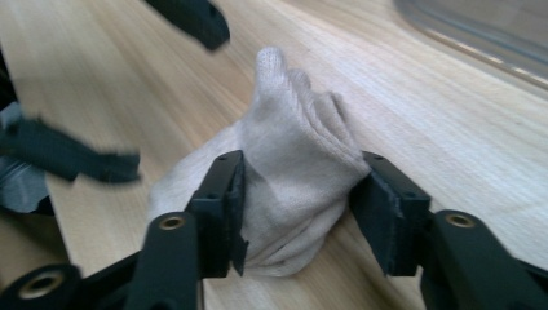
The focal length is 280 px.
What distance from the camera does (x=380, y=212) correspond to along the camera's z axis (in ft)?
0.240

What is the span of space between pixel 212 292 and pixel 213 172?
0.060m

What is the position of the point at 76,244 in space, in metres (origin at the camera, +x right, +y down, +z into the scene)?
(-0.100, 0.046, 0.141)

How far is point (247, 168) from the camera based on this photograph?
8.9cm

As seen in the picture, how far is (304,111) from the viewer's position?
0.269ft

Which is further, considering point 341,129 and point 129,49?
point 129,49

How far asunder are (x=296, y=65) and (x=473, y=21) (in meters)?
0.079

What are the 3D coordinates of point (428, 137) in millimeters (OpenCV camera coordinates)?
(61, -7, 110)

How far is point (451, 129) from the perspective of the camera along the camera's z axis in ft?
0.357

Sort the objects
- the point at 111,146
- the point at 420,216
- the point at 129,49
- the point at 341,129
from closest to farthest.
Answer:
1. the point at 420,216
2. the point at 341,129
3. the point at 111,146
4. the point at 129,49

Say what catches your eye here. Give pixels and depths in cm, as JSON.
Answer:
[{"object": "bunched cloth", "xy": [291, 175], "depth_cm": 8.1}]

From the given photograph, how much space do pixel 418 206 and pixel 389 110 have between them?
65mm

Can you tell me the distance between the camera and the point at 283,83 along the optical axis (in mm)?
80

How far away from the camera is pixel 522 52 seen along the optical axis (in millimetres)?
110

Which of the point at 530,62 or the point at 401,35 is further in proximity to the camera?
the point at 401,35

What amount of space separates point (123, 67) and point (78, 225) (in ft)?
0.341

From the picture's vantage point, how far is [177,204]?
0.314 ft

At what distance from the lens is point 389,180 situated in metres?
0.073
